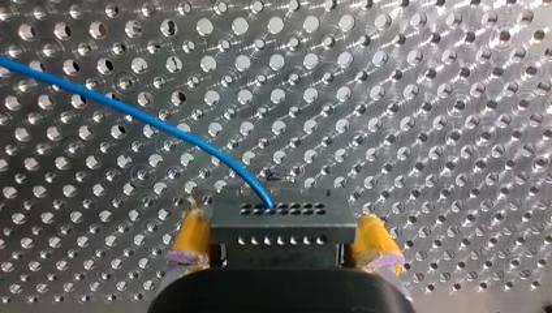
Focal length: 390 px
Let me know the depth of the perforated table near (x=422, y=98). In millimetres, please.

The camera is 239 millimetres from the perforated table near (x=422, y=98).

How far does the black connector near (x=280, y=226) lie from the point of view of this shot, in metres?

About 0.119 metres.

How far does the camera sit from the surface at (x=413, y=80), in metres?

0.235 metres from the camera.

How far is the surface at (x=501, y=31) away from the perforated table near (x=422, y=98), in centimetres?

Best guess: 5.5 centimetres.

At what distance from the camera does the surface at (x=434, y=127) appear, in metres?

Looks like 0.247 metres.

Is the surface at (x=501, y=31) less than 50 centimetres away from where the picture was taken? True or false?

True

